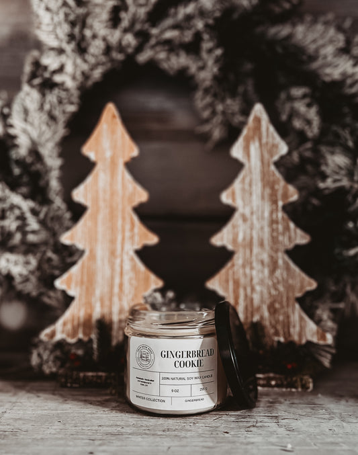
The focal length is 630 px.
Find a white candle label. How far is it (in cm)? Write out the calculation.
Pixel: (173, 373)
Edges: (129, 371), (217, 375)
Span in pixels = sqrt((217 - 129)^2 + (375 - 371)^2) = 88 px
True span ≈ 7.1 cm
Depth = focal length * true span / span in pixels = 630 * 7.1 / 88 = 50.8 cm
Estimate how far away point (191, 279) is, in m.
0.70
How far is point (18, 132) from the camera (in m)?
0.65
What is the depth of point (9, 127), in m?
0.66
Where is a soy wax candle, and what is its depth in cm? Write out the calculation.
Pixel: (187, 359)
Edges: (127, 355), (252, 365)
Span in pixels = sqrt((252 - 127)^2 + (365 - 355)^2) = 125 px
True span ≈ 10.3 cm
Depth = focal length * true span / span in pixels = 630 * 10.3 / 125 = 51.9 cm
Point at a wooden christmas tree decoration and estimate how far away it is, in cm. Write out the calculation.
Pixel: (263, 243)
Edges: (253, 108), (275, 342)
Span in pixels = sqrt((275 - 253)^2 + (342 - 108)^2) = 235 px
True span ≈ 22.9 cm
Depth = focal length * true span / span in pixels = 630 * 22.9 / 235 = 61.4 cm
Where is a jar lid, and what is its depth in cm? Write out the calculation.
Pixel: (235, 355)
Edges: (221, 302), (248, 406)
Span in pixels = sqrt((248 - 221)^2 + (406 - 302)^2) = 107 px
True span ≈ 8.9 cm
Depth = focal length * true span / span in pixels = 630 * 8.9 / 107 = 52.4 cm
